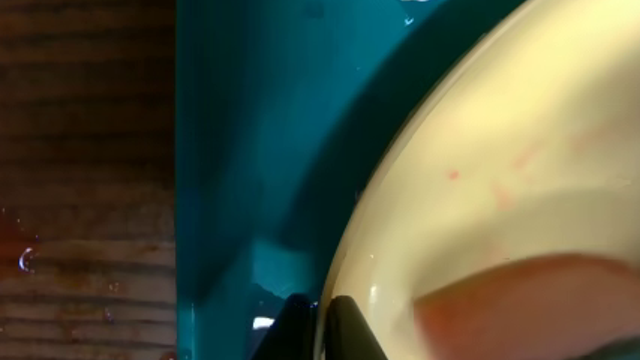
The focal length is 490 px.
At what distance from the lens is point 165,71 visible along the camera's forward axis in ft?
0.303

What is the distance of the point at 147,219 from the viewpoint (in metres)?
0.104

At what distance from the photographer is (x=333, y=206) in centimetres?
10.7

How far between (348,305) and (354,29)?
52 millimetres

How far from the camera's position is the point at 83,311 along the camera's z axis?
11.1cm

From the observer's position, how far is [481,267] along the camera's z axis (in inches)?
4.60

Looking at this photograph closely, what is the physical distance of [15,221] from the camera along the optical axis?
10.1cm

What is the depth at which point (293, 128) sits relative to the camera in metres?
0.099

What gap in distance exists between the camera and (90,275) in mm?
108

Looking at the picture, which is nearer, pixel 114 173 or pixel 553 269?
pixel 114 173

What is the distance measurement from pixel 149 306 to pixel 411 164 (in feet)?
0.220

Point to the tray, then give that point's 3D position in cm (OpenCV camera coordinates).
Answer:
(258, 101), at (-1.2, -1.6, 9.6)

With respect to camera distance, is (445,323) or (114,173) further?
(445,323)

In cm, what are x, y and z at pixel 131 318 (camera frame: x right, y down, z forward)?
(-4.3, 3.2, 11.3)

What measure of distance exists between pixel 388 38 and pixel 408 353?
7.4 cm

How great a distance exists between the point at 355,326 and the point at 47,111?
0.070 metres

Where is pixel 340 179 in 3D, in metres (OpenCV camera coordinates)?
(0.004, 0.000, 0.105)
